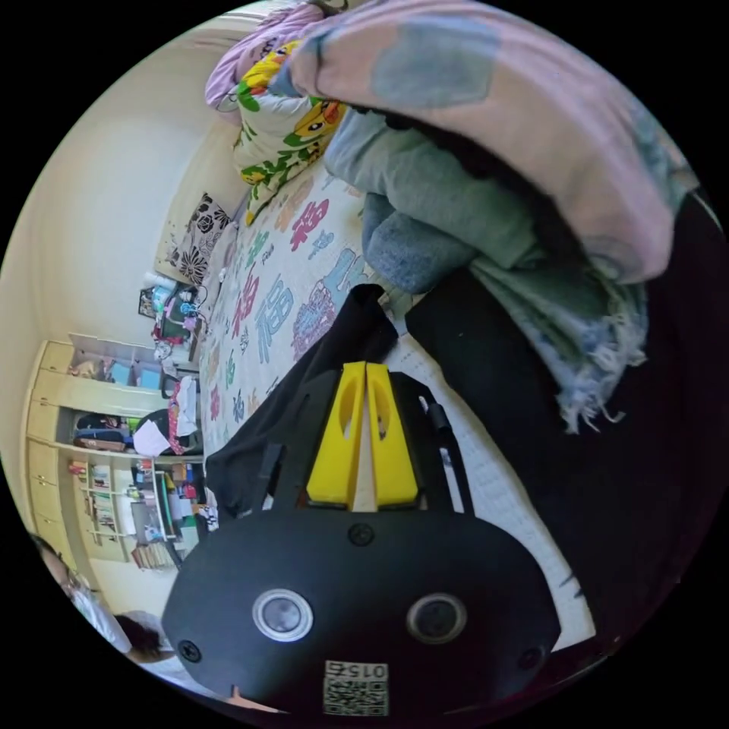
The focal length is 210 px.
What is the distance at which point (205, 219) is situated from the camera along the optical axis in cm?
102.4

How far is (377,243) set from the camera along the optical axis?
156mm

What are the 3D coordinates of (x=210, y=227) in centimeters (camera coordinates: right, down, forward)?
(-105.6, -97.3, 106.4)

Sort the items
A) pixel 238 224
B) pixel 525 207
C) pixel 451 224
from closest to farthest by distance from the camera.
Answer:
pixel 525 207
pixel 451 224
pixel 238 224

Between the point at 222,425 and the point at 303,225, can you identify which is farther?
the point at 222,425

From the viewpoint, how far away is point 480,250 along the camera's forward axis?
11.6 cm

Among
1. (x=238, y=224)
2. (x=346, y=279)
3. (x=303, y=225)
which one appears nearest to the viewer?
(x=346, y=279)

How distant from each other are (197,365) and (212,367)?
1360 millimetres

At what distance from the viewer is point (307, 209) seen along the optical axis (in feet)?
1.266

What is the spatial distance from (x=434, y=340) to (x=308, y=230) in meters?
0.355

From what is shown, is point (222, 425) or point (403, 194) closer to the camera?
point (403, 194)

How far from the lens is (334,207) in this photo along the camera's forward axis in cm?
31.0

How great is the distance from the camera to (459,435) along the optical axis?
143 mm

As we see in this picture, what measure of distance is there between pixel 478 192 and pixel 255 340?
0.443m

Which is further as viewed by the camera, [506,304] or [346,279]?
[346,279]

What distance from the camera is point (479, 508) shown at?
12.0cm

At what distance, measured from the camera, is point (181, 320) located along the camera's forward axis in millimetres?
1452

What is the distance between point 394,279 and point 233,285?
2.769 ft

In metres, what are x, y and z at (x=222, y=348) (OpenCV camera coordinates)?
(-0.502, -0.070, 0.665)

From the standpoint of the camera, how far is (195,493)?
1810mm

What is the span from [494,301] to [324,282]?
0.225 meters

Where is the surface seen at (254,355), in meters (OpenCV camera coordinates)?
(-0.222, -0.025, 0.407)

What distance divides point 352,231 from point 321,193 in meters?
0.221
